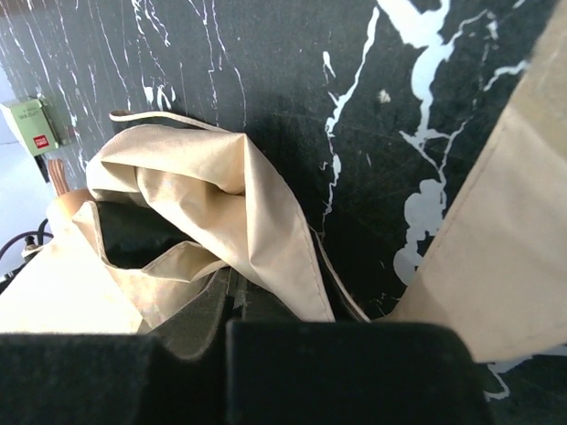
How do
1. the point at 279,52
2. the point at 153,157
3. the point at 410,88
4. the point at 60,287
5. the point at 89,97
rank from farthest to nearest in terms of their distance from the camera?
1. the point at 89,97
2. the point at 60,287
3. the point at 153,157
4. the point at 279,52
5. the point at 410,88

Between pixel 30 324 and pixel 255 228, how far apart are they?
0.318 feet

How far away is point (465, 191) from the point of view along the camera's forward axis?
6.9 centimetres

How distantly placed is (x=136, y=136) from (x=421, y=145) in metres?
0.082

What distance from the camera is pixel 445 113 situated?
0.217 ft

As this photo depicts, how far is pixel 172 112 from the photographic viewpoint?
0.151 meters

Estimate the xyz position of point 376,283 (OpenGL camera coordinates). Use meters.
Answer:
(0.023, -0.018, -0.099)

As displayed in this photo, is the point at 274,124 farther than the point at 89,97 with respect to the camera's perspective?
No

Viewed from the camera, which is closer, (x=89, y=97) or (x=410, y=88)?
(x=410, y=88)

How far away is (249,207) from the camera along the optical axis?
10.6 cm

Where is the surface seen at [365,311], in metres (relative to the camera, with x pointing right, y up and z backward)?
(0.022, -0.027, -0.109)

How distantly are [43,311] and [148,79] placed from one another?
0.097m

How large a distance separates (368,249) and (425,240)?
1.8 cm

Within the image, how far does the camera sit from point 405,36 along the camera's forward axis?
6.5cm

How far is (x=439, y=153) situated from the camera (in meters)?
0.070

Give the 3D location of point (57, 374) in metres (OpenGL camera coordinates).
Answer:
(-0.018, -0.013, -0.030)

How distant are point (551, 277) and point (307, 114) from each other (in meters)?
0.056

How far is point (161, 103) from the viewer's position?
156 mm

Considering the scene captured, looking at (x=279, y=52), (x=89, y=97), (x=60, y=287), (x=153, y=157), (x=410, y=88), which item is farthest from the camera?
(x=89, y=97)

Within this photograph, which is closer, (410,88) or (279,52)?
(410,88)

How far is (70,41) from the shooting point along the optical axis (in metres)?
0.221

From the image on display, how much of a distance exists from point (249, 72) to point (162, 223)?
0.202 feet

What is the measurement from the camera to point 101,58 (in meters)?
0.190
